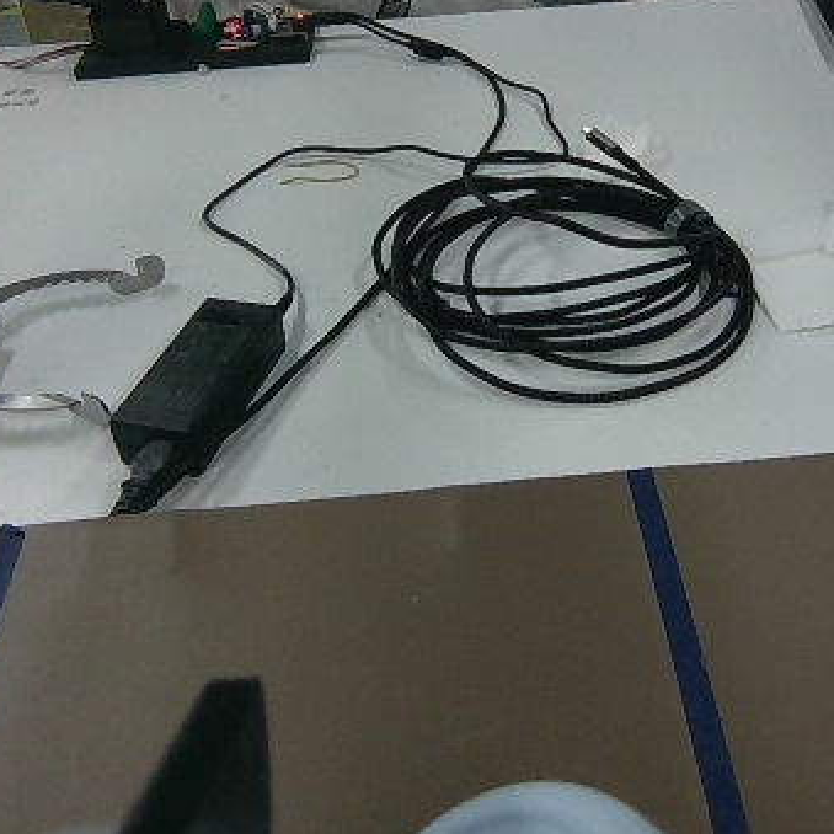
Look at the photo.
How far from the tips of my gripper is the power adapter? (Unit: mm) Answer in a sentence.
The power adapter is located 435 millimeters from the end effector's fingertips.

